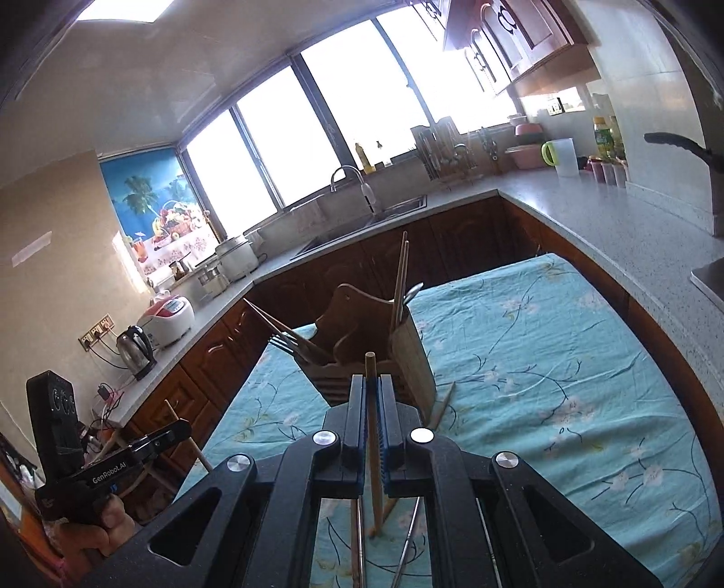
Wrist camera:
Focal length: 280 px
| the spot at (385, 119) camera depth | 1.57 m |
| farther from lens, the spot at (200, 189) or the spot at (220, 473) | The spot at (200, 189) |
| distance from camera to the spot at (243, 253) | 1.83 m |
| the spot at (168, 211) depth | 1.70 m |
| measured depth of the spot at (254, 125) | 1.73 m |
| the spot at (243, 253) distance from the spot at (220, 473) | 2.01 m |
